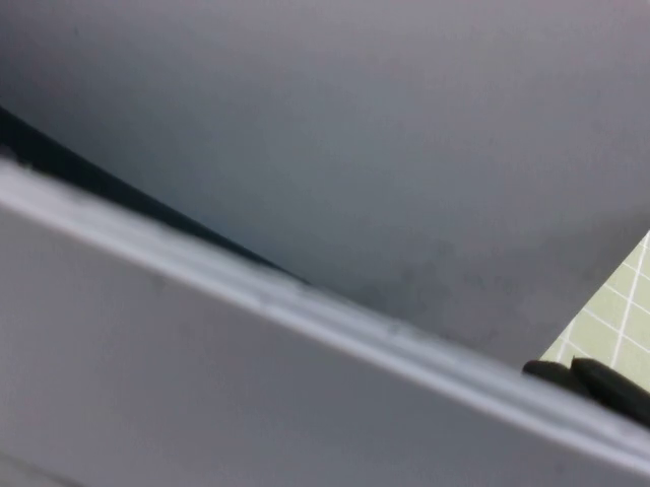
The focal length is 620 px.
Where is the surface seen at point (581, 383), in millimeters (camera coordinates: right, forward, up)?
(42, 104, -22)

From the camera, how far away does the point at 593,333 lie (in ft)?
1.820

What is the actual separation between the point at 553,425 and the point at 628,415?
0.046 ft

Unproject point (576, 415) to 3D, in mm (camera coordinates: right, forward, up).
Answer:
(37, 91, -24)

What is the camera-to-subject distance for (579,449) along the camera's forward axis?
8.1 centimetres

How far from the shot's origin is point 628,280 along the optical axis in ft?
2.063

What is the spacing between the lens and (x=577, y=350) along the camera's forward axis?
1.748 ft

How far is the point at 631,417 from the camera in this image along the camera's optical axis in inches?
3.64

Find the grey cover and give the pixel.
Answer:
(406, 132)

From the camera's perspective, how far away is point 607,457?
0.080 meters

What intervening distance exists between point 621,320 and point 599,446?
1.814 ft

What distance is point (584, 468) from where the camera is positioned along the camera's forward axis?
0.077 m

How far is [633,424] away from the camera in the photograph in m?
0.091
